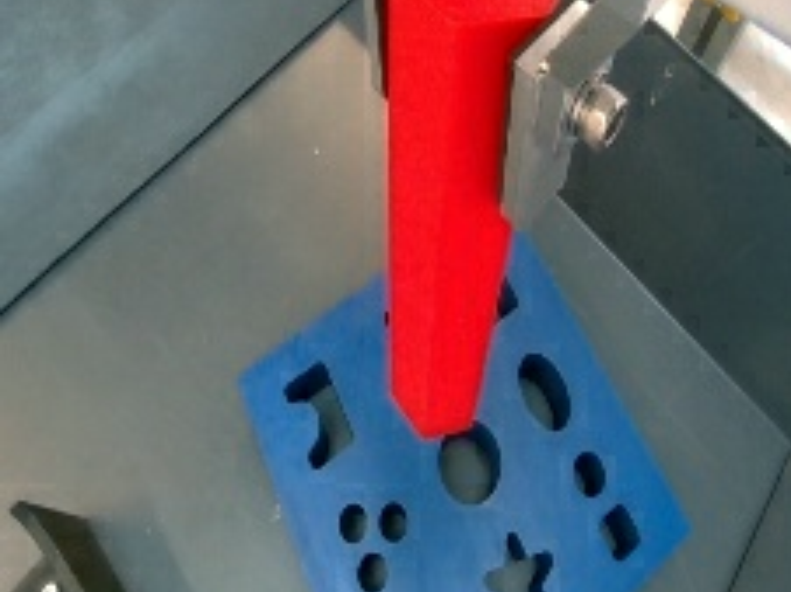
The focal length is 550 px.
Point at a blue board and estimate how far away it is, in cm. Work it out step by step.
Pixel: (516, 537)
Edges: (295, 540), (627, 418)
Apparent span = √((627 - 295)² + (540 - 418)²) = 354 px
True span ≈ 23.5 cm
Distance from the camera = focal length · true span / apparent span = 550 · 23.5 / 354 = 36.5 cm
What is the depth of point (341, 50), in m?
0.550
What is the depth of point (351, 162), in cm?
50.7
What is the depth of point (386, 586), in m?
0.344
